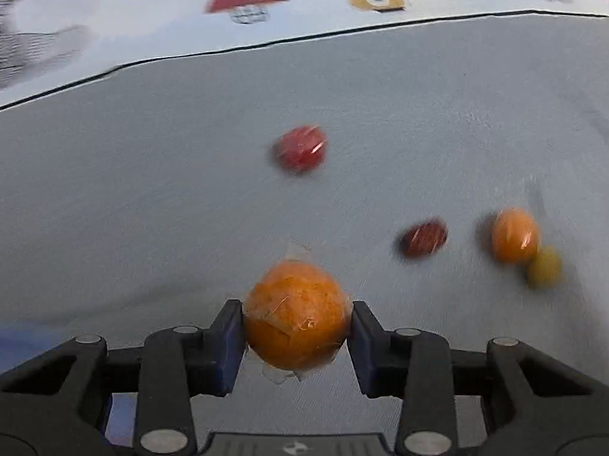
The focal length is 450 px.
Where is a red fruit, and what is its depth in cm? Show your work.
Pixel: (300, 150)
Edges: (279, 161), (326, 137)
Apparent size = sqrt((326 - 279)**2 + (161 - 137)**2) = 53 px
Real size ~ 3.7 cm
Depth = focal length * real size / apparent size = 450 * 3.7 / 53 = 31.4 cm
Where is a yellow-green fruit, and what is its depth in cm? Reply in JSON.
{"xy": [544, 269], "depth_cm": 26.9}
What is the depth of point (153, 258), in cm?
26.8
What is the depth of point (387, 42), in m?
0.398
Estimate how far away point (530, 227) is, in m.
0.274
